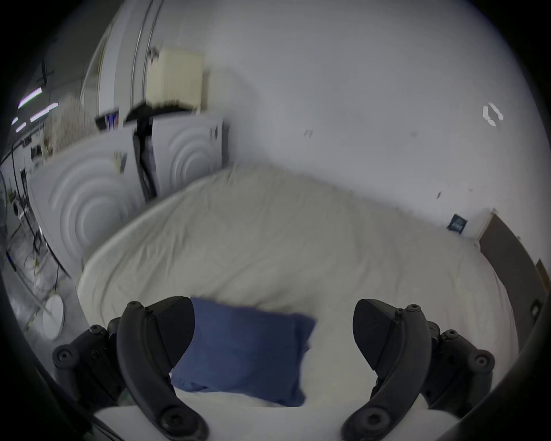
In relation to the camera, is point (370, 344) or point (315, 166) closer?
point (370, 344)

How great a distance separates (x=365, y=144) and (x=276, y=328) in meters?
1.020

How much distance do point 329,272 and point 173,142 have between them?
93.5cm

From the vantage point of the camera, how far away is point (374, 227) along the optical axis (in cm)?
61.0

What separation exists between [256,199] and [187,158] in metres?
0.560

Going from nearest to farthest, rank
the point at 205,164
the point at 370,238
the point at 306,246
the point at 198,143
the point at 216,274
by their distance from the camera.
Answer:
1. the point at 216,274
2. the point at 306,246
3. the point at 370,238
4. the point at 198,143
5. the point at 205,164

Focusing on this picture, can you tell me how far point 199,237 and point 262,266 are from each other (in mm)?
211

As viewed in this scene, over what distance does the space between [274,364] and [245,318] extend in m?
0.107

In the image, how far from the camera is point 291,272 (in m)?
0.398

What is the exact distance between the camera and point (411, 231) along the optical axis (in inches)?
25.06

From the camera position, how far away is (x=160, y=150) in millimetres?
646

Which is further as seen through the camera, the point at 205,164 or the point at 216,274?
the point at 205,164

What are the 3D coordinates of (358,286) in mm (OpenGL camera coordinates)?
(218, -172, -373)

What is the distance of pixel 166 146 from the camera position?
669mm

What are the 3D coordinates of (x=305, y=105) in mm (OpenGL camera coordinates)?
(186, 723, -844)

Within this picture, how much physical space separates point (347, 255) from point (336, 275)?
0.316ft

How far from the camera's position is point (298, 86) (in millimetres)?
789

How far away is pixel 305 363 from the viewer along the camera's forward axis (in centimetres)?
22.6

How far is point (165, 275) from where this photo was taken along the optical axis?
1.069ft

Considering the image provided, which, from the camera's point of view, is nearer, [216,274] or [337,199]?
[216,274]

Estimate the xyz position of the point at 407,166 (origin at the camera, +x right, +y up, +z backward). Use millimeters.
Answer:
(814, 338, -758)

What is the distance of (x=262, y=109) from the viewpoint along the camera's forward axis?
96.2 centimetres

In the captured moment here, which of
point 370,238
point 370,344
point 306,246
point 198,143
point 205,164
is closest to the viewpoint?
point 370,344
